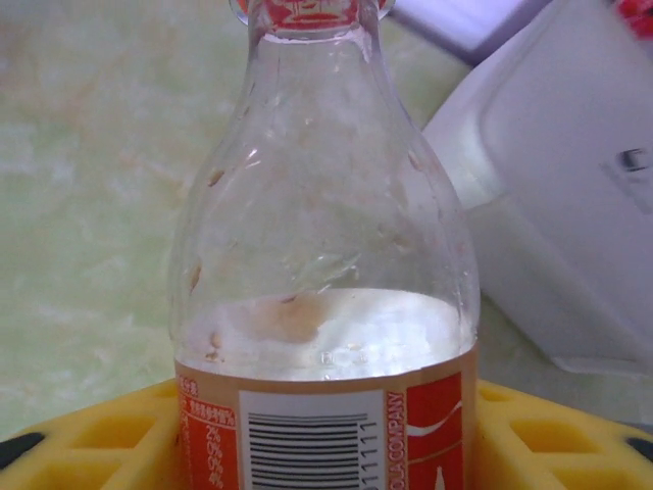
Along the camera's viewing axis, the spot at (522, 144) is 10.1in out.
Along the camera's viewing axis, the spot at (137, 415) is 2.8in out.
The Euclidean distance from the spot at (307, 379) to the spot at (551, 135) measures 11.0in.
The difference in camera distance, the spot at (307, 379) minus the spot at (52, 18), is -7.8in.
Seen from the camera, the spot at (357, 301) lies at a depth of 2.5in.
